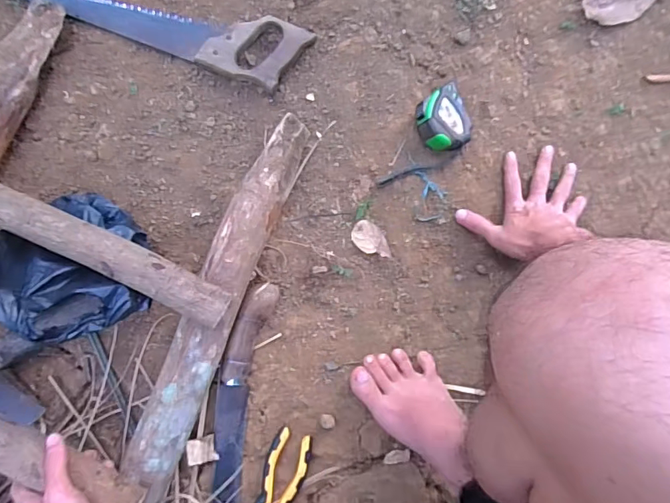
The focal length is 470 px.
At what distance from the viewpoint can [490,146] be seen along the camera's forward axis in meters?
0.649

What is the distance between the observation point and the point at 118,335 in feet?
1.941

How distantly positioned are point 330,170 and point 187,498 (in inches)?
17.54

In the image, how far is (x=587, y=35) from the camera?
0.666m

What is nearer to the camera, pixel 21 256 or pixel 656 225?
pixel 21 256

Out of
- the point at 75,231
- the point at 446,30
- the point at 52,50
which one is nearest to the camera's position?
the point at 75,231

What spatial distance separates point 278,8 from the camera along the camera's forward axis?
621mm

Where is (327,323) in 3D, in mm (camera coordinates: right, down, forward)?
(-12, 92, 624)

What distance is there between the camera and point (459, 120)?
606mm

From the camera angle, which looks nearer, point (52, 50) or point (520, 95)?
point (52, 50)

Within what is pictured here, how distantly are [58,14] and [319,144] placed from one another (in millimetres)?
364

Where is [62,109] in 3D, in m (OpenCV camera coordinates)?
(-0.358, -0.187, 0.583)

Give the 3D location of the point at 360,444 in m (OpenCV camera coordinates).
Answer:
(0.030, 0.242, 0.617)

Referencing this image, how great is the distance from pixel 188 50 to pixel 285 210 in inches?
9.70

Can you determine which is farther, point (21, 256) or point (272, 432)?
point (272, 432)

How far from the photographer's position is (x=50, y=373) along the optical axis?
58.9 cm

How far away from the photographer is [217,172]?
60.7cm

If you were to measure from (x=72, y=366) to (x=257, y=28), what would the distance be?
0.502 meters

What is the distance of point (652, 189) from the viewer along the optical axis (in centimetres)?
65.6

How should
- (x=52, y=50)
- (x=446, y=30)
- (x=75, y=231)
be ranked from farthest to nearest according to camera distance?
(x=446, y=30) → (x=52, y=50) → (x=75, y=231)

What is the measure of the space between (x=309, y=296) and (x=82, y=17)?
0.478m

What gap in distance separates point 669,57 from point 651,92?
6.2cm

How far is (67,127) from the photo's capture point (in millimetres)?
587
